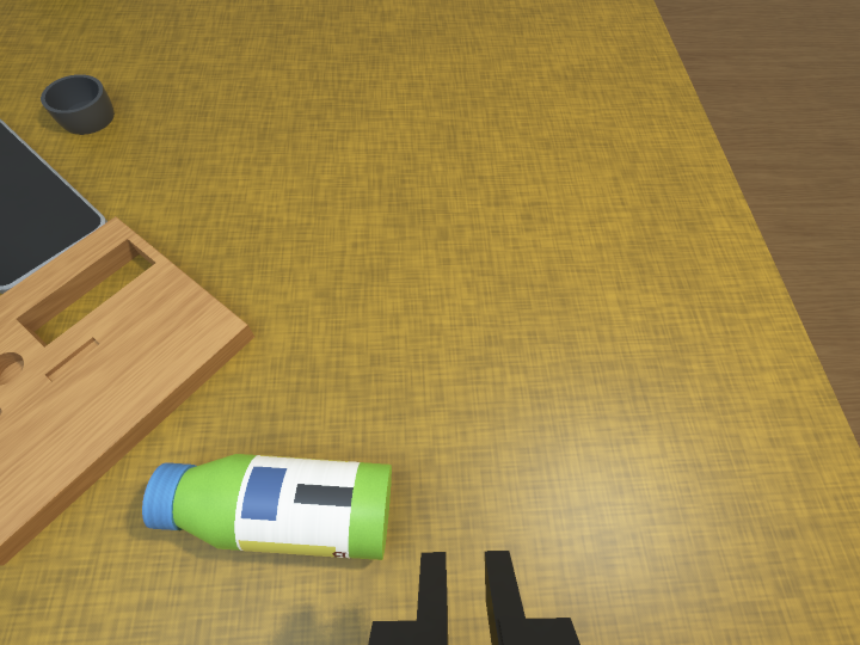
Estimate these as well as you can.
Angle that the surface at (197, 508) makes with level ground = 30 degrees
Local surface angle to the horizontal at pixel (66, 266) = 0 degrees
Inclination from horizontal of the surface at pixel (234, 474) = 23 degrees
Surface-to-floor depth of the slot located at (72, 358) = 3 mm
